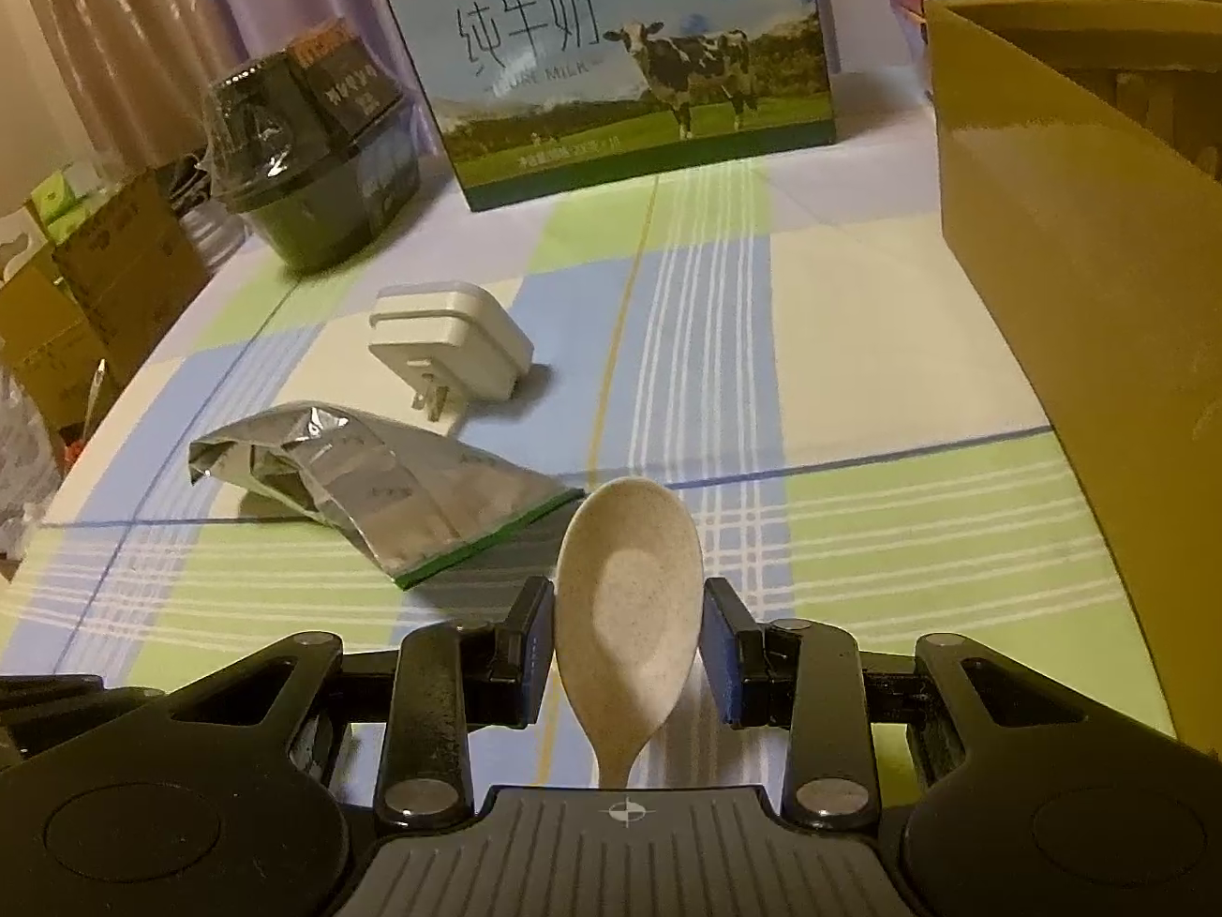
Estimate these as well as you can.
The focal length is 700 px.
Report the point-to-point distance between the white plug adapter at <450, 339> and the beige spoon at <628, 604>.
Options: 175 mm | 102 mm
175 mm
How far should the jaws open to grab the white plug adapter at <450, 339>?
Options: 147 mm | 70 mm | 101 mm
70 mm
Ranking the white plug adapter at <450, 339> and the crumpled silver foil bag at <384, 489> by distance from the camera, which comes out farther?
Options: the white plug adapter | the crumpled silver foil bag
the white plug adapter
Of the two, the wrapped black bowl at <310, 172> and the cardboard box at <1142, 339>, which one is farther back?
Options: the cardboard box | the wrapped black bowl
the wrapped black bowl
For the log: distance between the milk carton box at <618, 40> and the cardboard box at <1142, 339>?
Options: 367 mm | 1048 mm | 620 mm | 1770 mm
367 mm
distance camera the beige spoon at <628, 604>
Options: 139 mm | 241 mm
139 mm
